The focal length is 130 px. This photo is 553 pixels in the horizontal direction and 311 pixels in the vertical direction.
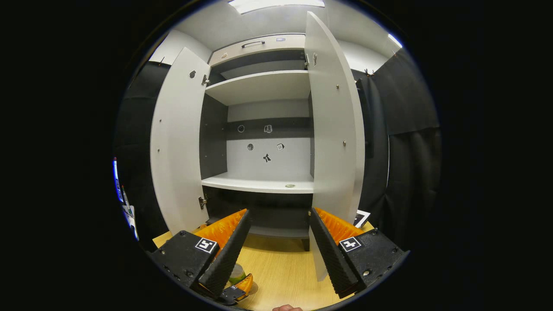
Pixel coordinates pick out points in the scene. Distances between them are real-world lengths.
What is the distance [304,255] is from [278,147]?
63.4cm

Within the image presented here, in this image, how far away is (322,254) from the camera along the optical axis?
0.084m

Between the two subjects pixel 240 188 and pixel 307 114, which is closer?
pixel 240 188

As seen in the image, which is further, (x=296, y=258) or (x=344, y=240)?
(x=296, y=258)

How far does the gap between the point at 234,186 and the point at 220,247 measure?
43.3 centimetres

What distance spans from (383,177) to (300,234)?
90.2 centimetres

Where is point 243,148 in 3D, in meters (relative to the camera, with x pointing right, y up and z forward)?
(-0.207, 0.122, 0.779)

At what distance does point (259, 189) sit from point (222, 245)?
1.267 feet

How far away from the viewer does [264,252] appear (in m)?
0.424

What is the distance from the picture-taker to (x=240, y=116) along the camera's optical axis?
745mm

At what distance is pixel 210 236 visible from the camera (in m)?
0.083

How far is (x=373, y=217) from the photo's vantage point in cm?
86.3

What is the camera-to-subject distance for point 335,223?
0.105 metres

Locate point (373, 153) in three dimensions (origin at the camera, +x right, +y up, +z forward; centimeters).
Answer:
(75.2, 10.9, 78.9)

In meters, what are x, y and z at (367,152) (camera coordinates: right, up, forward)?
(0.678, 0.113, 0.798)

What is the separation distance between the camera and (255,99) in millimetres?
649

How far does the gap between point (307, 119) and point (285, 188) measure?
1.507ft

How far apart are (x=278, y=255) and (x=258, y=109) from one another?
0.862 m

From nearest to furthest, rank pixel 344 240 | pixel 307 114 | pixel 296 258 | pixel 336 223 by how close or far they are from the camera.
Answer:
1. pixel 344 240
2. pixel 336 223
3. pixel 296 258
4. pixel 307 114

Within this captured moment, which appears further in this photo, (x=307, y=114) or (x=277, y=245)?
(x=307, y=114)

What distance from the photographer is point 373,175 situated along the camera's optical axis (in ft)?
2.687

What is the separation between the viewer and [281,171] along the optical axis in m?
0.754

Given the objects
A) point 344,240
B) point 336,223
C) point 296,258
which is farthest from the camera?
point 296,258
